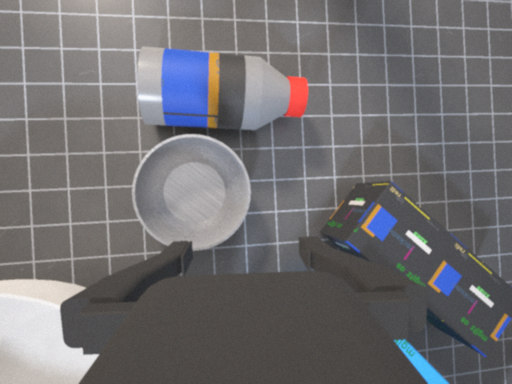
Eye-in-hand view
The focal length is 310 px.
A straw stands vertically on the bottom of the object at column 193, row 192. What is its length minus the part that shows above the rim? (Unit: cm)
~3.2cm.
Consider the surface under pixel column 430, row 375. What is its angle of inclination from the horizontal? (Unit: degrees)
~0°.
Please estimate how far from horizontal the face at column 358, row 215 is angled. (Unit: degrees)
~90°.
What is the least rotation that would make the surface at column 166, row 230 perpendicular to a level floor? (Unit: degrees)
~26°.
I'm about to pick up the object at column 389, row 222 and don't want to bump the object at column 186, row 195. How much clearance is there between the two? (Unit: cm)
~7.2cm.
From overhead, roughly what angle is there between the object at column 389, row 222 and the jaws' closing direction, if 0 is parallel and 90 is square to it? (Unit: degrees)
~41°.
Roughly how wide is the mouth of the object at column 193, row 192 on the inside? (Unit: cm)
~8.1cm.
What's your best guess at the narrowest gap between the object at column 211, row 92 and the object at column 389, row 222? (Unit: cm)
~7.9cm.
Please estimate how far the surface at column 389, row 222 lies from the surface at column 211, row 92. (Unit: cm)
~15.7cm.
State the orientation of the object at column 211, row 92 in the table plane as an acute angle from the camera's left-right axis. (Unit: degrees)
~1°.
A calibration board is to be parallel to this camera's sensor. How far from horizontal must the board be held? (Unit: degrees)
~9°.
